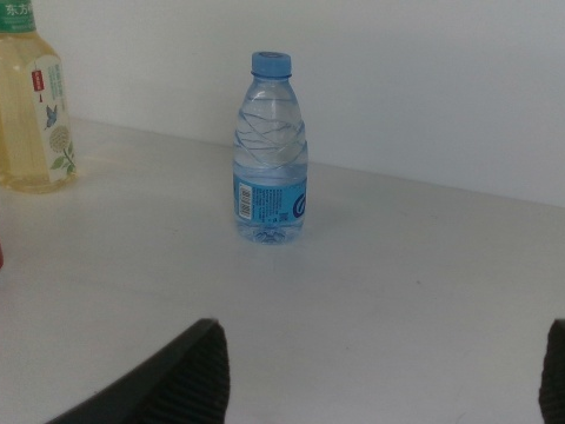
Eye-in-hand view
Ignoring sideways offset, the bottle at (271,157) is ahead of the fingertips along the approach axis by 33 centimetres.
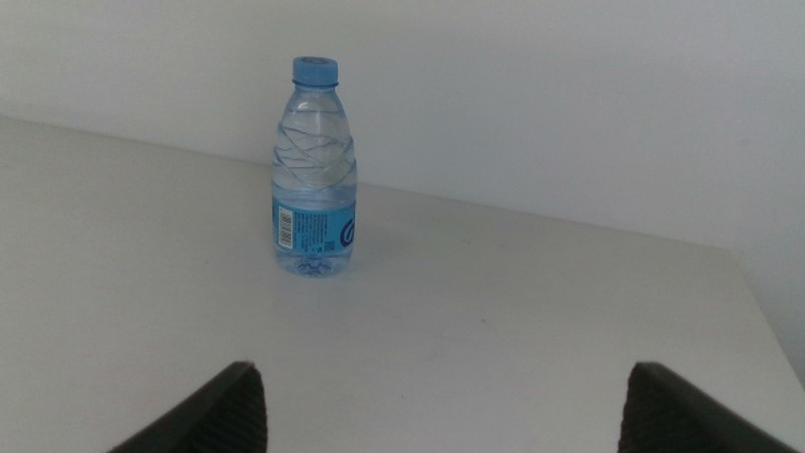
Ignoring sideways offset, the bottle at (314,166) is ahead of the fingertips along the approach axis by 33 centimetres.
